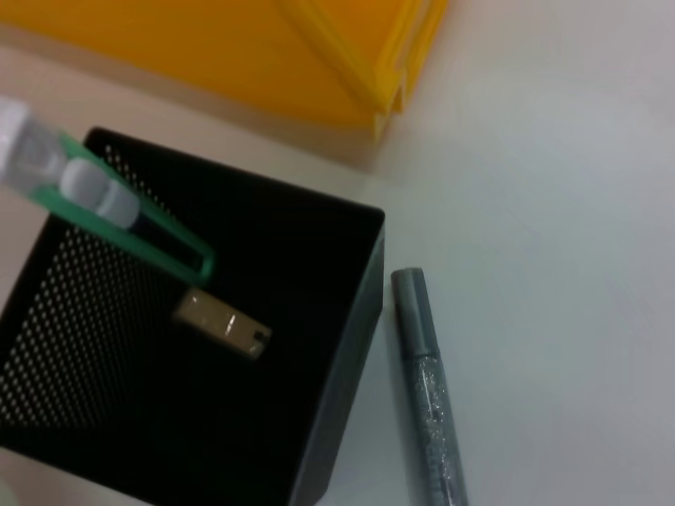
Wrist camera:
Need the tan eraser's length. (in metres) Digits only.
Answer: 0.032
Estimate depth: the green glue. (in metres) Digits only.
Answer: 0.166
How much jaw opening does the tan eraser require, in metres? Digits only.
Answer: 0.012
